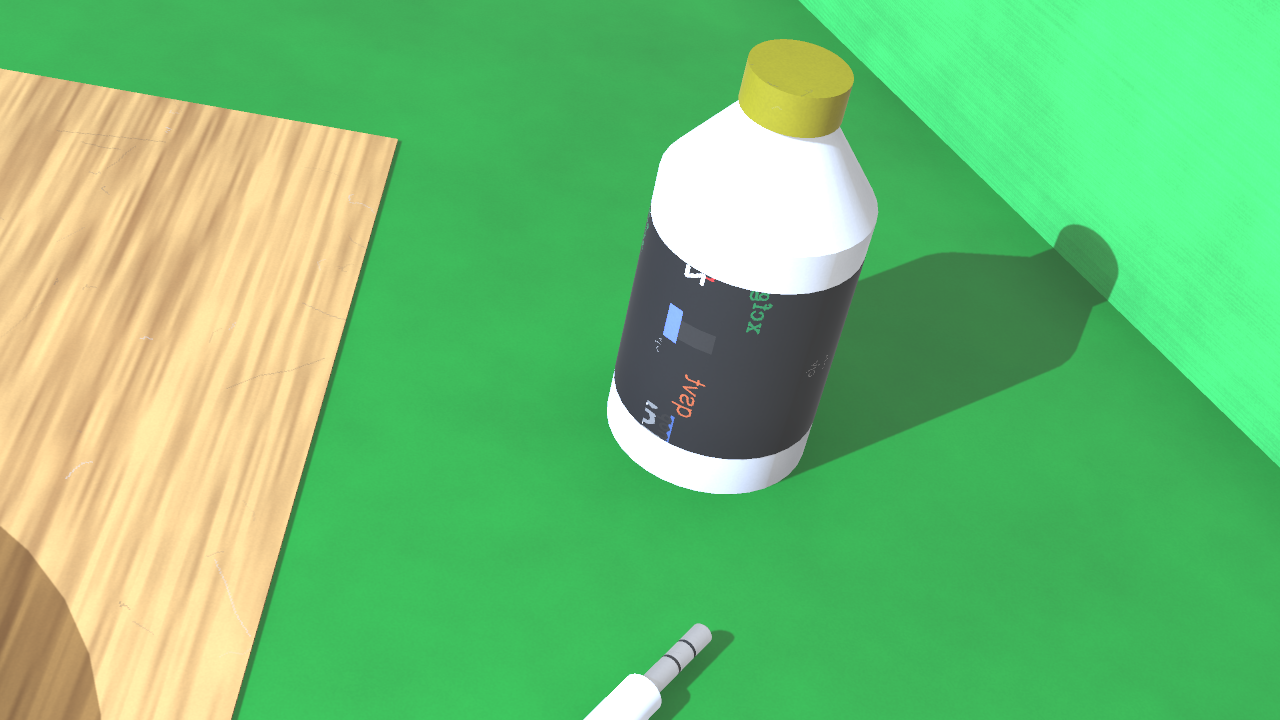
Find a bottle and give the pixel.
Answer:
[744,279]

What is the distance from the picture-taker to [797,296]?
1.703 ft

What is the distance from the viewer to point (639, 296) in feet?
1.795

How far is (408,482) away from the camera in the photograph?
21.57 inches

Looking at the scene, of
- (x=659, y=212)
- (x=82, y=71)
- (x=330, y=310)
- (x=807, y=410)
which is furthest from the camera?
(x=82, y=71)

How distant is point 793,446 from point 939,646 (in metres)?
0.077

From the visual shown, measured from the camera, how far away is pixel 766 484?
1.877ft

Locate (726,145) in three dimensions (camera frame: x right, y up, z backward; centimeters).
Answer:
(2.4, 6.0, -51.2)

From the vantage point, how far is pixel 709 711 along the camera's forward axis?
19.74 inches

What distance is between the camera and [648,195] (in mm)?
683

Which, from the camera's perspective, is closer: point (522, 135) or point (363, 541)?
point (363, 541)

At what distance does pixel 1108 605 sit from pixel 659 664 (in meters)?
0.151

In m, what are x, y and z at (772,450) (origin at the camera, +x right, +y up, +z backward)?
(0.041, -0.028, -0.561)

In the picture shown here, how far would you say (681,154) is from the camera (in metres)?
0.525

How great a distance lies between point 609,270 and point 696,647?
0.584 ft

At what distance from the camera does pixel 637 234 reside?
0.663 metres

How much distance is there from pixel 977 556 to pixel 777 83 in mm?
166
